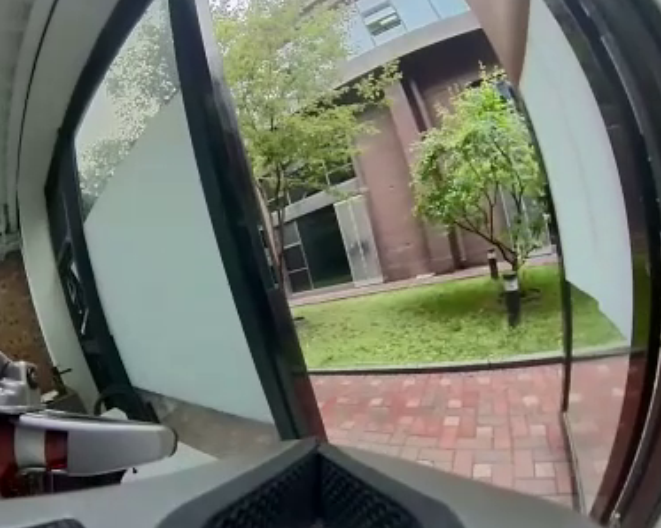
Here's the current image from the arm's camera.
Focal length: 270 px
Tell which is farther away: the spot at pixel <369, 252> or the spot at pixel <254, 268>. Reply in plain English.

When the spot at pixel <369, 252> and the spot at pixel <254, 268> are compared by camera distance, the farther is the spot at pixel <369, 252>.

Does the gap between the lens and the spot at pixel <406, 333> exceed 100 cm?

yep

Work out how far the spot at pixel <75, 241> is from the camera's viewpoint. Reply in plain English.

The spot at pixel <75, 241> appears at a camera distance of 139 cm.

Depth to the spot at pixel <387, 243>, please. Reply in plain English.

In camera coordinates, the spot at pixel <387, 243> has a depth of 732 cm.

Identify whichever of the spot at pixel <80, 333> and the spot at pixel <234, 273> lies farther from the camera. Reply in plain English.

Comparing the spot at pixel <234, 273> and the spot at pixel <80, 333>, the more distant object is the spot at pixel <80, 333>.

